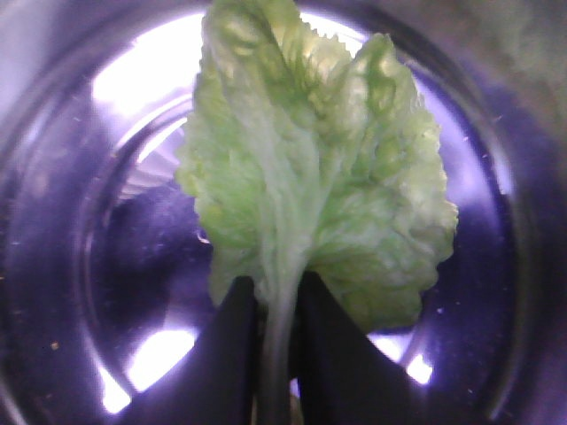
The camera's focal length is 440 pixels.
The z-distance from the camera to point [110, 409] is 17 cm.
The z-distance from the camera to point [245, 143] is 11 cm.
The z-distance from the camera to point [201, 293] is 13 cm.
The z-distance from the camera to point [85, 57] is 14 cm.
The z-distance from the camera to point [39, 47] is 12 cm.
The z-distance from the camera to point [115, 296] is 13 cm.
